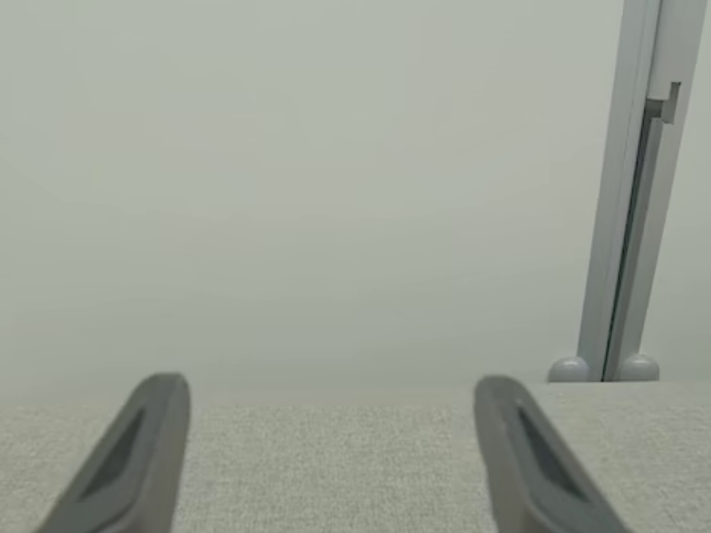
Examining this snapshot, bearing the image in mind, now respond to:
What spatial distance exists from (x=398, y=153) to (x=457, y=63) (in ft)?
0.291

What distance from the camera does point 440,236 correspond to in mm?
697

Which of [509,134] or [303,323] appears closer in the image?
[509,134]

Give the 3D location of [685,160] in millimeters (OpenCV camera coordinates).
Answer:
(297, -93, 679)

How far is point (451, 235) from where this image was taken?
69.7 cm

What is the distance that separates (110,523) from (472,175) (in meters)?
0.626

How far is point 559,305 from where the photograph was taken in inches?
28.44

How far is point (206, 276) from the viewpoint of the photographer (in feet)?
2.330

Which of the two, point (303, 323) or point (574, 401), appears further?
point (303, 323)

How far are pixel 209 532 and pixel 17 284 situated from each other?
1.615 ft

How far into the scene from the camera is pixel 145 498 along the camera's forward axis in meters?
0.081

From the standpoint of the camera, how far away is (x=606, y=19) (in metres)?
0.637

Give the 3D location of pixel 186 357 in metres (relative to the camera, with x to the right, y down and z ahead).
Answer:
(-0.166, 0.091, 0.735)

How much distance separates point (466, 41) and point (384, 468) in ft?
1.355

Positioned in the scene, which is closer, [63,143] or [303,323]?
[63,143]

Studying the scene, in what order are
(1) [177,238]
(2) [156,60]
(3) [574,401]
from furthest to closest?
(1) [177,238] → (2) [156,60] → (3) [574,401]

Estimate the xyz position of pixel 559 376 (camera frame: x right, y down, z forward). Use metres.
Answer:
(0.207, 0.112, 0.744)

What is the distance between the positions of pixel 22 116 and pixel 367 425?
1.485 ft

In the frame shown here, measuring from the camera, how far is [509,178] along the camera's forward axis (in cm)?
68.0

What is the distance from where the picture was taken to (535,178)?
2.232 ft

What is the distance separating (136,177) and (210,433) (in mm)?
353

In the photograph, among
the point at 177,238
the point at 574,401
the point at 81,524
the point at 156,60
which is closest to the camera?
the point at 81,524

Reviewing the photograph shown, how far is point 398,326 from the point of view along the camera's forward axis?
0.727 metres
